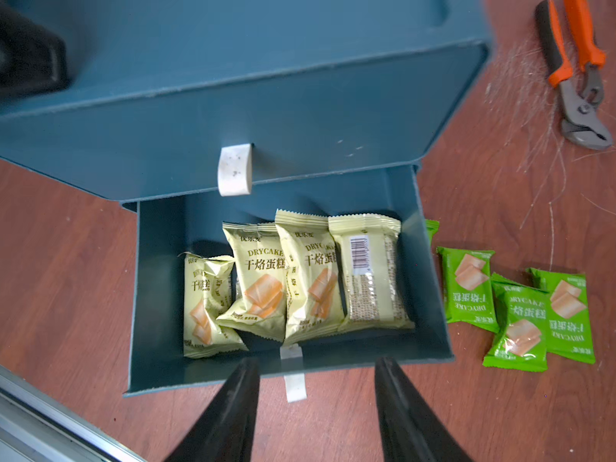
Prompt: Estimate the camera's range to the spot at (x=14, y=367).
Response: 309 millimeters

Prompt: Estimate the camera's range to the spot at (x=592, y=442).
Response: 224 millimeters

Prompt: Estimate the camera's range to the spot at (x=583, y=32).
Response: 290 millimeters

